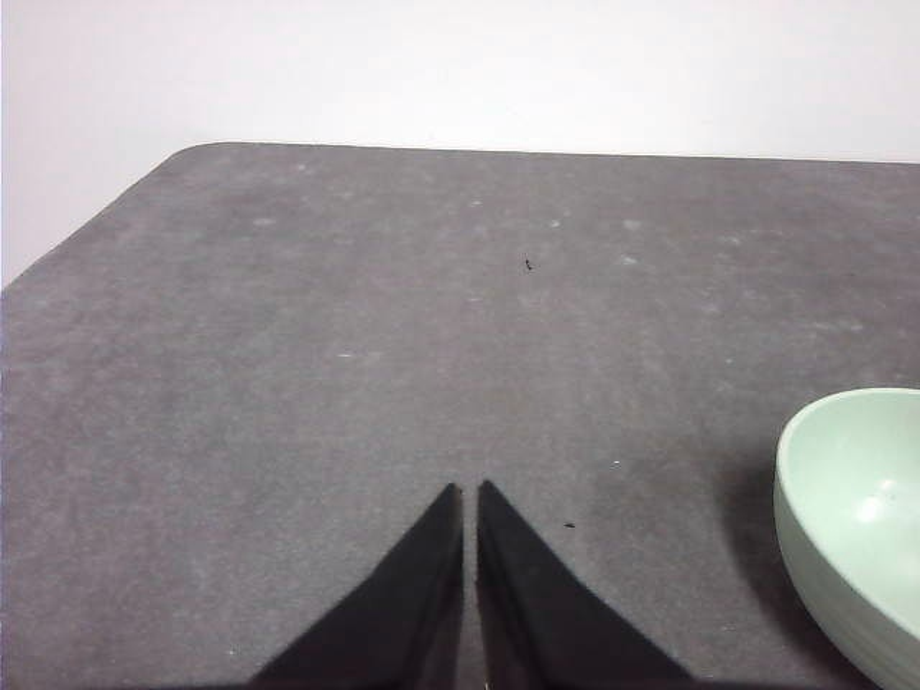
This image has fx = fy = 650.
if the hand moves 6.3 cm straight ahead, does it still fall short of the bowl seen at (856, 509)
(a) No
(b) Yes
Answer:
b
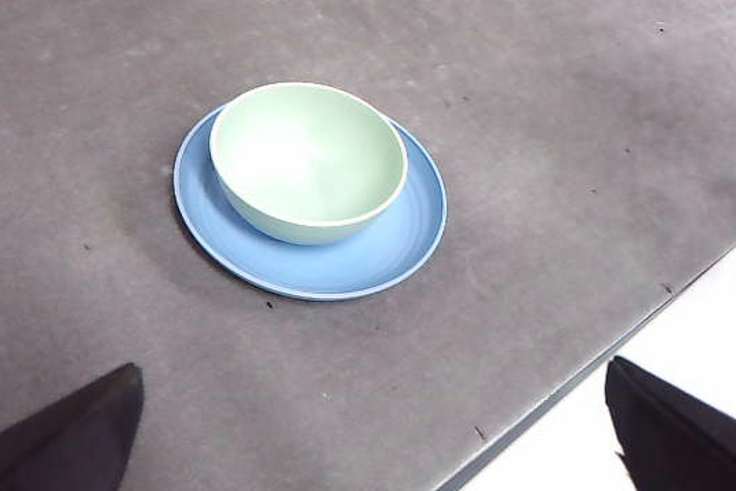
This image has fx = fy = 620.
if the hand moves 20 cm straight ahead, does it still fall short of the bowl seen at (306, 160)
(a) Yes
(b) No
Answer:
a
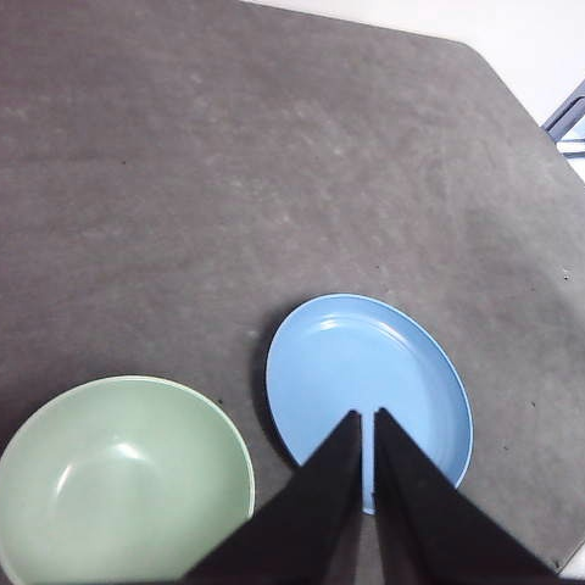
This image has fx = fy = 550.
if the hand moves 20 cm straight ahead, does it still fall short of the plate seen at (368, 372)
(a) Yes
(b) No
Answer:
a
